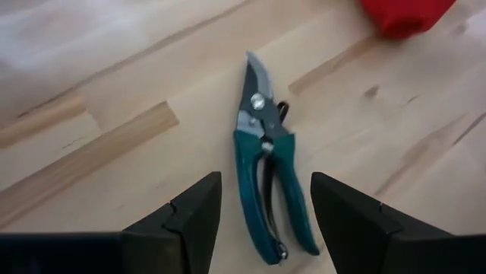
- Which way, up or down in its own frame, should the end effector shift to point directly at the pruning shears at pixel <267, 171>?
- down
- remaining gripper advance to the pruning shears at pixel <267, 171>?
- 73 mm
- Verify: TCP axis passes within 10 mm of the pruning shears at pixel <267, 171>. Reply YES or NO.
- NO
